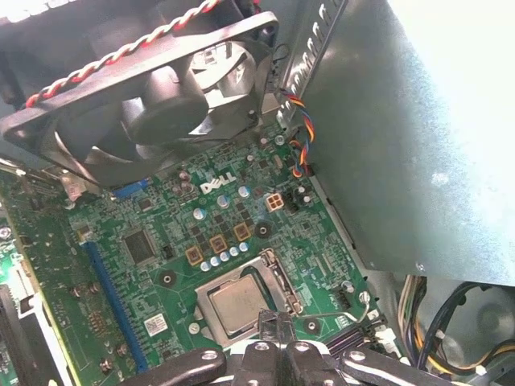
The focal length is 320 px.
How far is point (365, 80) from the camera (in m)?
0.143
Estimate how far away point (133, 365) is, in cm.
19.7
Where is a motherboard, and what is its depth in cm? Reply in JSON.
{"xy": [162, 267], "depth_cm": 22.4}
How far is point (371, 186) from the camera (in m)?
0.183
